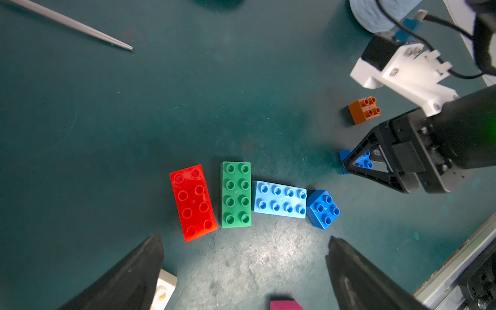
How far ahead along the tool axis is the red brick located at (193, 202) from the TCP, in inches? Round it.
Along where the gripper points, the separation between its tips and the red brick located at (193, 202) is 3 inches.
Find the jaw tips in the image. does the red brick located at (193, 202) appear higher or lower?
In the image, the red brick located at (193, 202) appears higher than the jaw tips.
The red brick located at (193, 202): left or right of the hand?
To line up with the red brick located at (193, 202), the gripper must shift left.
